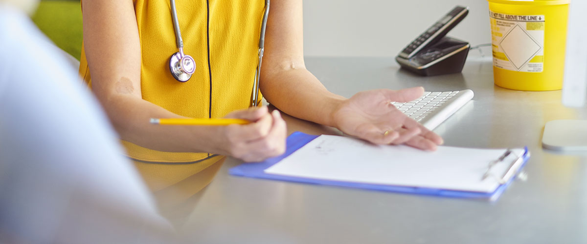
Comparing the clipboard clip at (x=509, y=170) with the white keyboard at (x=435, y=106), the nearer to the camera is the clipboard clip.
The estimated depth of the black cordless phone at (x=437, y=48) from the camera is 143.3 cm.
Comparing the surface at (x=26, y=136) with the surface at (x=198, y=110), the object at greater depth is the surface at (x=198, y=110).
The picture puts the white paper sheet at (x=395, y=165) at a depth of 85.7 cm.
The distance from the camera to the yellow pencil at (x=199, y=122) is 80.0 cm.
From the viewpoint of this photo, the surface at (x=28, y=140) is 72.9 cm away.
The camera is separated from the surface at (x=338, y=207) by 78.3 cm.
